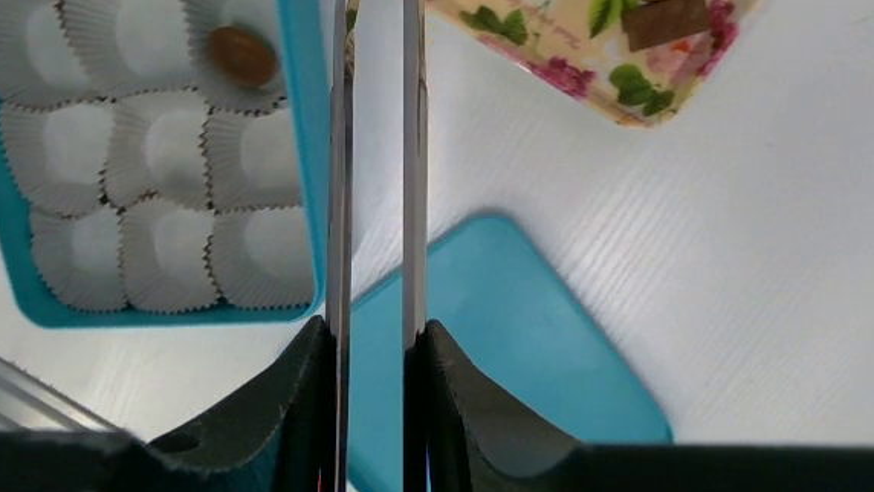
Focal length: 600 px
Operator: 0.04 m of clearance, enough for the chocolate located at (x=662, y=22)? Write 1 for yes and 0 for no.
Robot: 1
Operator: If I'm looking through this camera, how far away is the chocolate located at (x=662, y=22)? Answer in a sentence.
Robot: That's 0.277 m.
